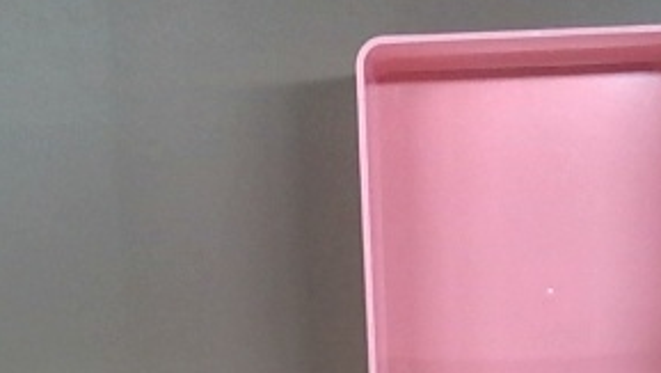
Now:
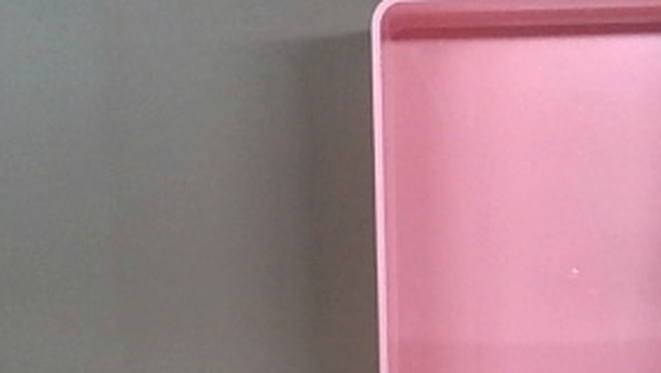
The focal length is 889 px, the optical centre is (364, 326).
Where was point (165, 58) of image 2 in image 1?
[172, 102]
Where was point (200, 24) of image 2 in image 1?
[203, 71]
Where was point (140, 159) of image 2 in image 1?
[149, 193]
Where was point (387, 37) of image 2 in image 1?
[371, 79]
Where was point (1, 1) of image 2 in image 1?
[24, 53]
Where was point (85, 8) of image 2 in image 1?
[100, 58]
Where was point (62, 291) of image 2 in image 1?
[76, 317]
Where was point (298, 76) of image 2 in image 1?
[292, 117]
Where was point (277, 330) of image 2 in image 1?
[275, 351]
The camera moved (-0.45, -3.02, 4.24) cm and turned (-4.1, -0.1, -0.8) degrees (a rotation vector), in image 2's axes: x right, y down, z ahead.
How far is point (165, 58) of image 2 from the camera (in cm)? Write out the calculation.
In image 1: (172, 102)
Lens distortion: small
Without the rotation = (172, 102) rotated by (4.1, 0.1, 0.8) degrees = (173, 30)
Shift in y = 30 − 58 = -28 px
Pixels from centre = 30 − 326 = -296 px
Depth = (focal length × move down − pixels from centre × move ahead) / shift = (889 × (-3.02) − (-296) × 4.24) / (-28) = (-2684.78 − (-1255.04)) / (-28) = -1429.74 / (-28) = 51.1 cm
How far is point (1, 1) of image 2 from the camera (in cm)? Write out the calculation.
In image 1: (24, 53)
Lens distortion: small
Without the rotation = (24, 53) rotated by (4.1, 0.1, 0.8) degrees = (22, -23)
Shift in y = -23 − 1 = -24 px
Pixels from centre = -23 − 326 = -349 px
Depth = (focal length × move down − pixels from centre × move ahead) / shift = (889 × (-3.02) − (-349) × 4.24) / (-24) = (-2684.78 − (-1479.76)) / (-24) = -1205.02 / (-24) = 50.2 cm
